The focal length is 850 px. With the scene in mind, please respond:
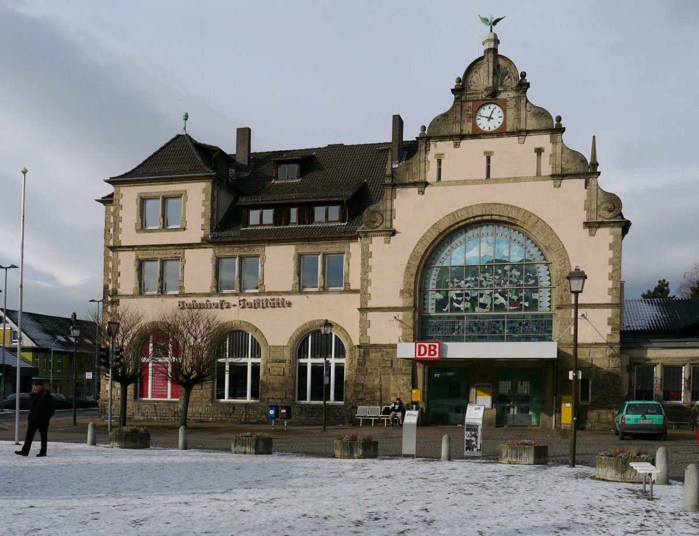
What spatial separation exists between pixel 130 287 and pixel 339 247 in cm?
1091

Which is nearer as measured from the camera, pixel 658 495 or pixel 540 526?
pixel 540 526

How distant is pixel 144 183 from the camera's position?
41.9 meters

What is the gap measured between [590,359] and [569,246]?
4709 mm

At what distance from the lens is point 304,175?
42906 mm

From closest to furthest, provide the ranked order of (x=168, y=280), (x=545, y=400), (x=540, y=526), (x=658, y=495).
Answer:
1. (x=540, y=526)
2. (x=658, y=495)
3. (x=545, y=400)
4. (x=168, y=280)

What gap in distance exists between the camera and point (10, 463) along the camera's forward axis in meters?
19.5

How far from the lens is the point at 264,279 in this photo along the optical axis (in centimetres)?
3969

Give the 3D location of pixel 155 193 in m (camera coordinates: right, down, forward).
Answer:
(-9.60, -3.70, 41.88)

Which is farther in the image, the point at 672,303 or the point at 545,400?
the point at 672,303

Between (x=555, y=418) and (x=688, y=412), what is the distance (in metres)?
5.58

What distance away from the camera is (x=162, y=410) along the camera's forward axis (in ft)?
133

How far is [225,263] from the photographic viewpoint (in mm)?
40625

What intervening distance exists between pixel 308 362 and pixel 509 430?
33.0ft

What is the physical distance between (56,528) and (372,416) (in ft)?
81.9

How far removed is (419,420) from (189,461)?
647 inches

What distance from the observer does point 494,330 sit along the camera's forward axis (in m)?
35.8

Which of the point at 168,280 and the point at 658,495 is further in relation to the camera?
the point at 168,280

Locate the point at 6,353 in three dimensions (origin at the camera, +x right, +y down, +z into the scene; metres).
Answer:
(-25.66, 6.42, 63.31)

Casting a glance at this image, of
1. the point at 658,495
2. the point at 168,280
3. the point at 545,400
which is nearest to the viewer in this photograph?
the point at 658,495

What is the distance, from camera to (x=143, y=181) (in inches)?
1649

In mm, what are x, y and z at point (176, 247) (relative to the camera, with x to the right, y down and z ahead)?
(-8404, -975, 41094)

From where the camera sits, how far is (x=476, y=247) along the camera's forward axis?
36531 mm
